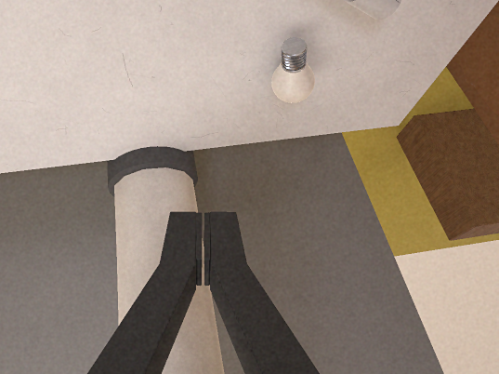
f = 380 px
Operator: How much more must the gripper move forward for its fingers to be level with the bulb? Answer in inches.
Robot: Roughly 5.6 in
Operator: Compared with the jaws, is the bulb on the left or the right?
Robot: Right
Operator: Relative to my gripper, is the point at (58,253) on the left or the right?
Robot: Left
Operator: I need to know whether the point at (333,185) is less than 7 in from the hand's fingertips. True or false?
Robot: False
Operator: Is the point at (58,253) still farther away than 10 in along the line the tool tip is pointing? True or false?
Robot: False
